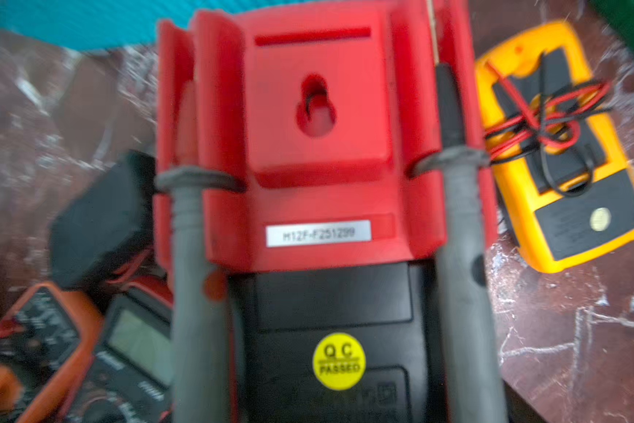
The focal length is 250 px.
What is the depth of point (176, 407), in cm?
4.9
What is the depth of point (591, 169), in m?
0.145
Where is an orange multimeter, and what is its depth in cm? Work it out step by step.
Location: (573, 197)
Endpoints: (518, 35), (593, 258)
Size in pixels = sqrt((593 - 518)^2 + (258 - 35)^2) = 235 px
Real size: about 13.7 cm
Distance = focal length * real size / size in pixels = 250 * 13.7 / 235 = 14.6 cm
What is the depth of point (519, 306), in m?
0.188
